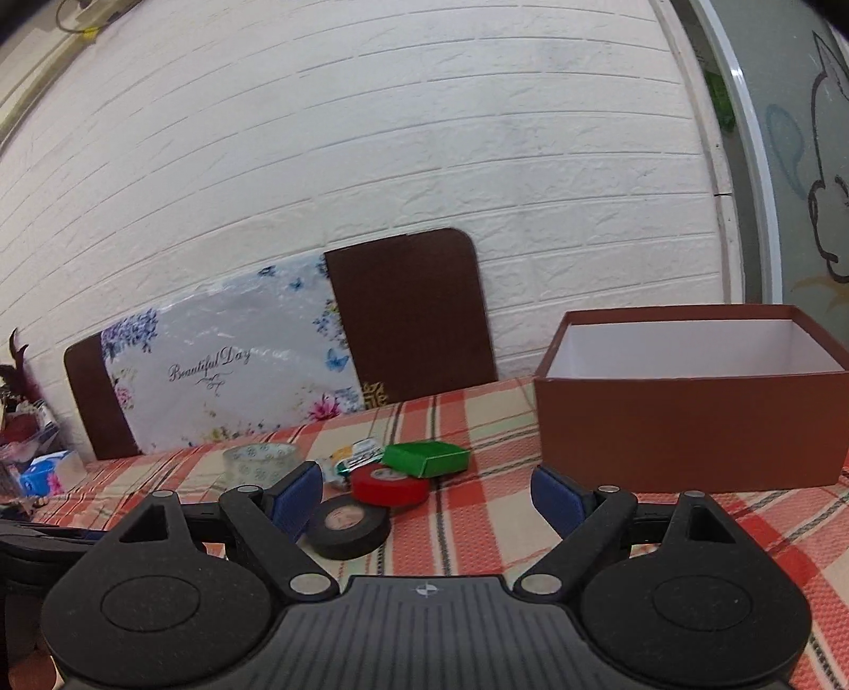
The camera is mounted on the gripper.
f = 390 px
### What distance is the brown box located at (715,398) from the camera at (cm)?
About 19.9 centimetres.

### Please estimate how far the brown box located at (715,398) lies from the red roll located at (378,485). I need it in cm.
About 25.4 centimetres.

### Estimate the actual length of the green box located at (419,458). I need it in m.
About 0.078 metres.

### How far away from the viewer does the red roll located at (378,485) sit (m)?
About 0.304 metres.

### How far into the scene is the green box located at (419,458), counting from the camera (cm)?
About 32.8 centimetres.

